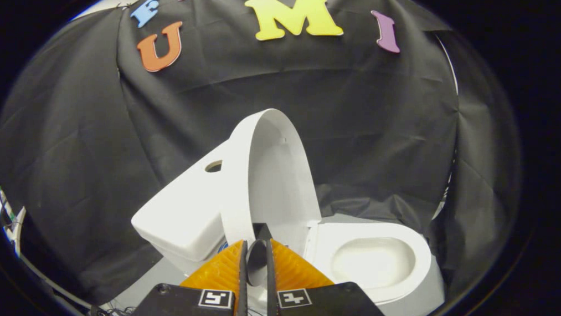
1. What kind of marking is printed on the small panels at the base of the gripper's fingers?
Black-and-white square marker patterns
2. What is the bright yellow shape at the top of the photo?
A letter M
3. Out of the spot at 244,44 and the spot at 363,177, which one is the farther away?
the spot at 363,177
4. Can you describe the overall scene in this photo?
A gripper with orange fingers reaches toward a white toy or model toilet. Black fabric is draped behind it, with colourful letters attached near the top.
5. What's the range from the camera to the point at pixel 373,260?
39.7 cm
6. Please report the distance between the lens and the spot at 411,153.
81.1 cm
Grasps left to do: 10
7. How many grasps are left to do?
10 grasps
8. How far back from the lens is the tank at pixel 182,213?
17.0 cm
